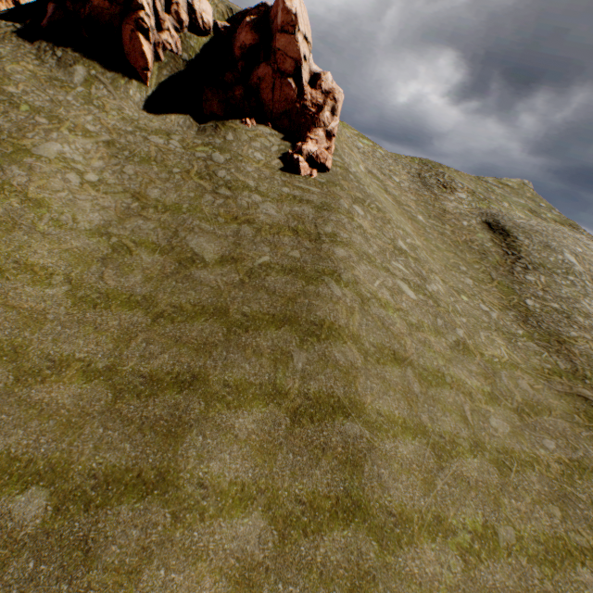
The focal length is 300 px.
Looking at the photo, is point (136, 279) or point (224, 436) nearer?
point (224, 436)

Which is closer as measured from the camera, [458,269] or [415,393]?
[415,393]

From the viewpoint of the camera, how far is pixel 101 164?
53.5ft

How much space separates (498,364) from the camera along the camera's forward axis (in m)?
17.6

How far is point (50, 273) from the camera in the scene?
1186 cm

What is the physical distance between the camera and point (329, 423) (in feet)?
35.2

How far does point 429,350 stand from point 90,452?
1477 centimetres

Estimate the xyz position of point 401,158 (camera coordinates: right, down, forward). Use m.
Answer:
(15.83, -20.71, 44.62)

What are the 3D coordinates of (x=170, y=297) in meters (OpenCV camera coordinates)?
(-5.46, 0.06, 12.80)

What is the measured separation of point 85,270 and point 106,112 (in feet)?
40.6

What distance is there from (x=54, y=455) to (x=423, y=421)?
42.6ft

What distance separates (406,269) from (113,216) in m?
17.2

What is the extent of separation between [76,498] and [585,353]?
27.9 m

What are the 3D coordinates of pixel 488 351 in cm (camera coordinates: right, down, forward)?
(1180, 338, 1820)

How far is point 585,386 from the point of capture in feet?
58.1

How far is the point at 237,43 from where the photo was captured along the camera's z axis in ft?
74.7

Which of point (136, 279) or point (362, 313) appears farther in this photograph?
point (362, 313)

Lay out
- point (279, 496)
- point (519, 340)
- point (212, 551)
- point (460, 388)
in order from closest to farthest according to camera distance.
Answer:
point (212, 551) → point (279, 496) → point (460, 388) → point (519, 340)

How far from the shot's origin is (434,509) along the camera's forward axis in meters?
10.1

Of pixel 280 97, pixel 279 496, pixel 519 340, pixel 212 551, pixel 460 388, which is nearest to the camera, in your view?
pixel 212 551

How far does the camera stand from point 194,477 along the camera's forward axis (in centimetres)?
866

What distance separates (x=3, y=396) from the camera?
9109mm

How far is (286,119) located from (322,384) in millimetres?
21379
